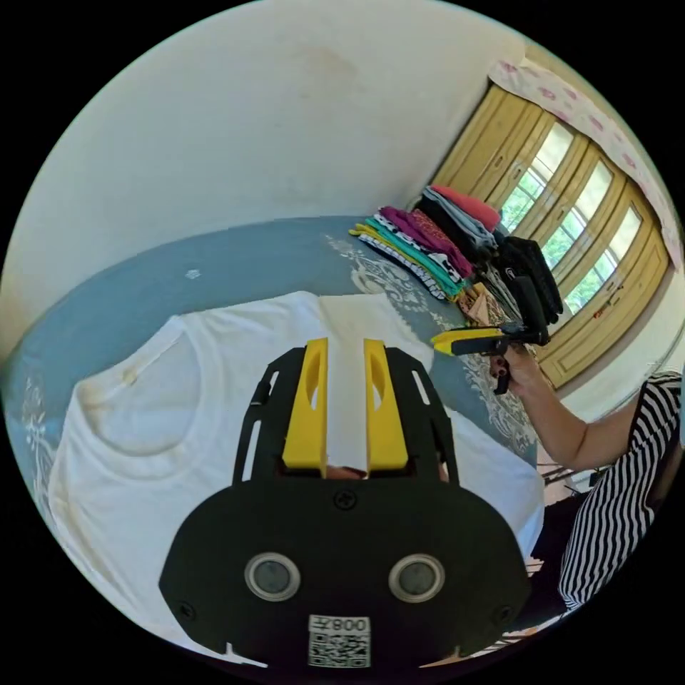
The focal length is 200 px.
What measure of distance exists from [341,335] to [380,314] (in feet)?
0.410

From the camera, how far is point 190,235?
30.7 cm

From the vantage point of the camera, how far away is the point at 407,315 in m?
0.435

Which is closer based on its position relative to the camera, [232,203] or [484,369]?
[232,203]

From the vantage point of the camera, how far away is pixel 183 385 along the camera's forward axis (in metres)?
0.169

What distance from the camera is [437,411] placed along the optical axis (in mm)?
78

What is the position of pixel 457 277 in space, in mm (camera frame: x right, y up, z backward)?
(310, 196, -482)

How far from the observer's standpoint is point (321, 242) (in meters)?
0.481

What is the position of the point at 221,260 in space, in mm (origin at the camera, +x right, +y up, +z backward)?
(-223, 159, -301)

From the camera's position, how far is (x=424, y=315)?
0.464 meters

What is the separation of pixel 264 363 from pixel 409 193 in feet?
4.296

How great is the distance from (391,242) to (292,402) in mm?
599

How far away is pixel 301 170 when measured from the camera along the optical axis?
1.352 ft

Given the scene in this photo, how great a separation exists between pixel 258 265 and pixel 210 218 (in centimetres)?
19.8

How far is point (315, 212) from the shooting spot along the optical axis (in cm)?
58.7

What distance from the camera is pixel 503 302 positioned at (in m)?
0.756

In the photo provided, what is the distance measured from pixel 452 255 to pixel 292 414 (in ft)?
1.993

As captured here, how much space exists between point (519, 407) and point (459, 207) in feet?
2.837

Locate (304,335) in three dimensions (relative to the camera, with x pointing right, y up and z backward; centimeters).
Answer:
(-5.5, 1.8, -26.8)

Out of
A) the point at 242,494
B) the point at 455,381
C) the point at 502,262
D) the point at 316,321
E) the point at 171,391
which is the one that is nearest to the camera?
the point at 242,494

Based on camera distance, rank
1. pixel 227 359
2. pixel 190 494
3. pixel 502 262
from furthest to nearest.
pixel 502 262
pixel 227 359
pixel 190 494

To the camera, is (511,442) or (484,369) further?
(484,369)

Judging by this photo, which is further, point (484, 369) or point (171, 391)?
point (484, 369)
